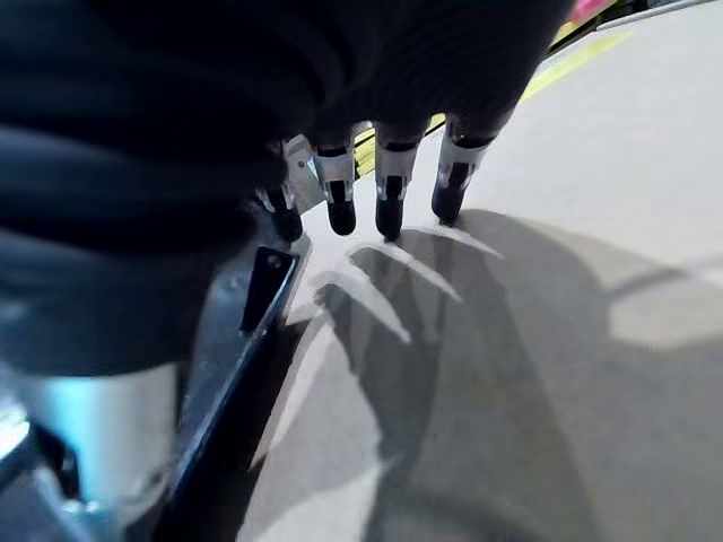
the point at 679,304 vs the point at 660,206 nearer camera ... point at 679,304
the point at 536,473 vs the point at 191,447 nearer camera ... point at 536,473
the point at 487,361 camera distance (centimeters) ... 8
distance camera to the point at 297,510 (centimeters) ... 8
